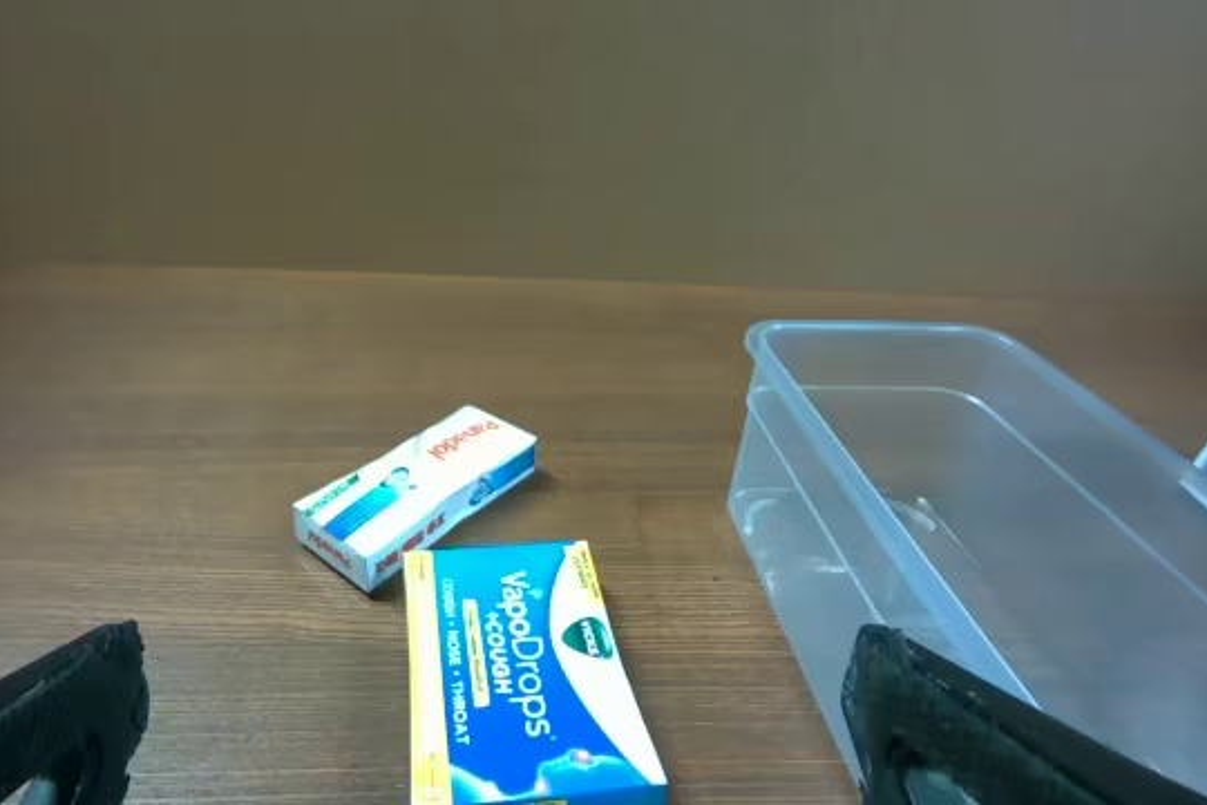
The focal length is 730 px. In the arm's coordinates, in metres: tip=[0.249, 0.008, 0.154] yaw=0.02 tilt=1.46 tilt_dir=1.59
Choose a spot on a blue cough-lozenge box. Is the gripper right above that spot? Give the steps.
Blue cough-lozenge box: pixel (526, 718)
Where the gripper would land: below the picture
Error right in the picture ≈ 0.017 m
Error up in the picture ≈ 0.084 m
Picture right, in the arm's axes = (cos(yaw), sin(yaw)) = (cos(0.02), sin(0.02)) = (1.000, 0.020)
Picture up, in the arm's axes = (-sin(yaw), cos(yaw)) = (-0.020, 1.000)
Move = error right × picture right + error up × picture up = 0.017 × (1.000, 0.020) + 0.084 × (-0.020, 1.000) = (0.015, 0.084) m
Goal = tip + move = (0.249, 0.008) + (0.015, 0.084) = (0.264, 0.092) m
Length of the move = √(0.015² + 0.084²) = 0.085 m
Lined up (within 0.02 m)? 0.085 ≥ 0.02, so no
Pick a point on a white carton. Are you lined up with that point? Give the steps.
White carton: pixel (392, 506)
Where the gripper would land: below the picture
Error right in the picture ≈ -0.041 m
Error up in the picture ≈ 0.189 m
Picture right, in the arm's axes = (cos(yaw), sin(yaw)) = (cos(0.02), sin(0.02)) = (1.000, 0.020)
Picture up, in the arm's axes = (-sin(yaw), cos(yaw)) = (-0.020, 1.000)
Move = error right × picture right + error up × picture up = -0.041 × (1.000, 0.020) + 0.189 × (-0.020, 1.000) = (-0.045, 0.188) m
Goal = tip + move = (0.249, 0.008) + (-0.045, 0.188) = (0.204, 0.196) m
Length of the move = √((-0.045)² + 0.188²) = 0.193 m
Lined up (within 0.02 m)? 0.193 ≥ 0.02, so no
